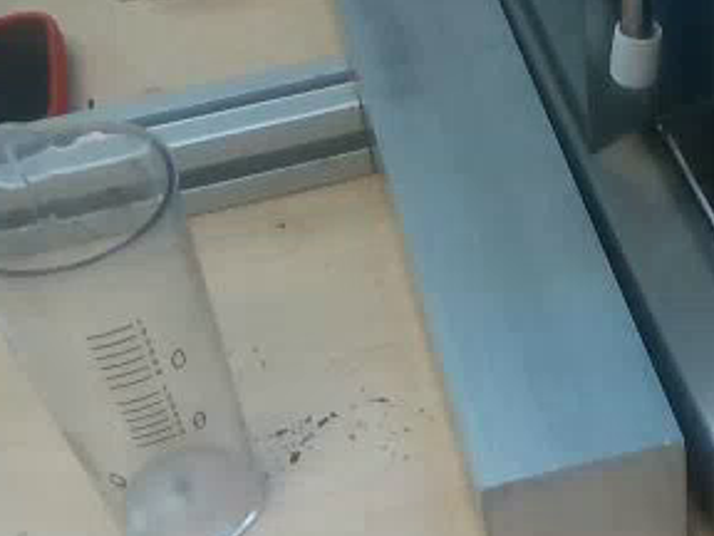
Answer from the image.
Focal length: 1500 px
Quick one: depth of the point at (358, 333)? (in millimetres) roughly 466 millimeters
how far away is the point at (261, 229) from the point at (573, 433)
(in millimetres) roughly 181 millimeters
Which has the larger distance to the camera, the point at (459, 487) or the point at (482, 514)? the point at (459, 487)
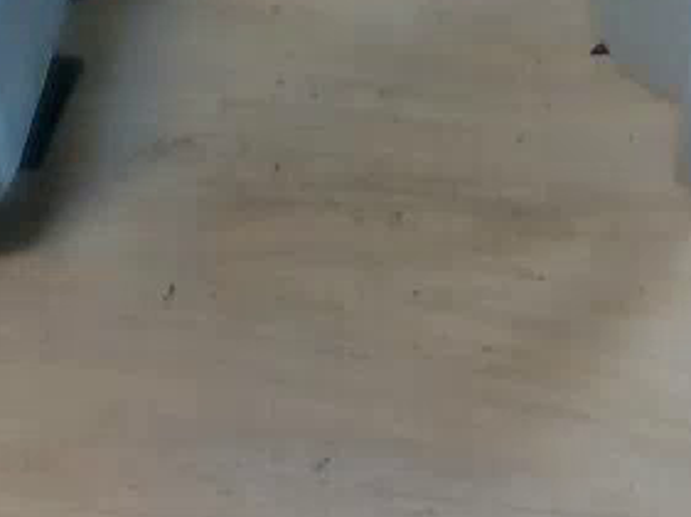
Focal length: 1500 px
Quick one: depth of the point at (576, 368)? (in millimetres) roughly 315 millimeters
how far away is the point at (505, 203) from the point at (576, 368)
(in millimetres) roughly 47 millimeters
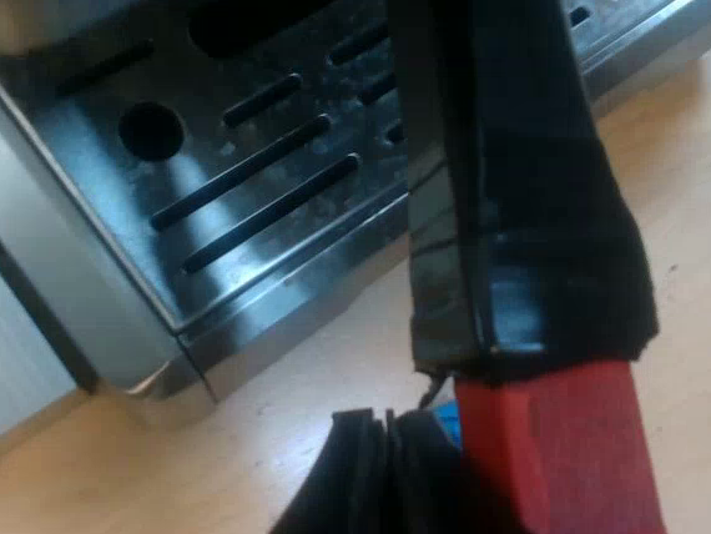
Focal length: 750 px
Quick one: depth of the point at (107, 303)? (in millimetres) roughly 216 millimeters
how far away is the point at (347, 85) from the point at (107, 303)
(in millimetres) roughly 102 millimeters
